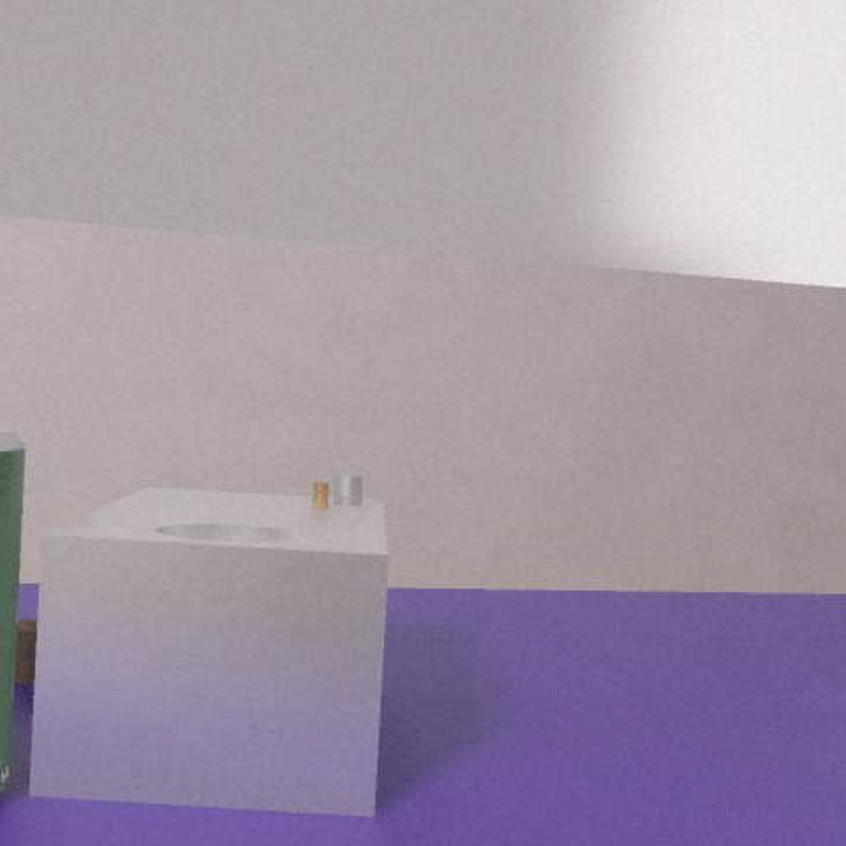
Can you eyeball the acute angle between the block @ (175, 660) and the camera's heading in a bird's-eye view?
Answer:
Approximately 2°
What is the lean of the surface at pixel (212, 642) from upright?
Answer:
Approximately 0°
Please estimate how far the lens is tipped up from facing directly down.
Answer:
Approximately 89°
